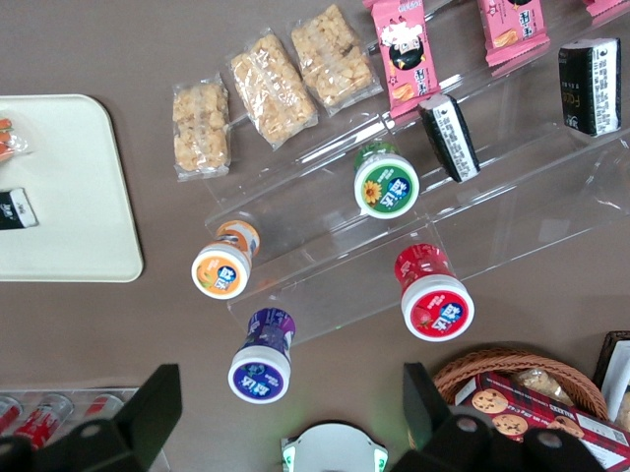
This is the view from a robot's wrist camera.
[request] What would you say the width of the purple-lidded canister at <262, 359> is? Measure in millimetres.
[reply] Maybe 48 millimetres.
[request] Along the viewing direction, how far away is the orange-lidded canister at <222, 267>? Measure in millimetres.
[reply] I'd estimate 365 millimetres.
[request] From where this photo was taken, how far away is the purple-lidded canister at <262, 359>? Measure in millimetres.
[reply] The purple-lidded canister at <262, 359> sits about 330 millimetres away.
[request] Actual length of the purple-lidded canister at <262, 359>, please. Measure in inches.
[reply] around 3.7 inches
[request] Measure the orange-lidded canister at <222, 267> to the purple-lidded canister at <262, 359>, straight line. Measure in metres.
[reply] About 0.095 metres, straight-line.
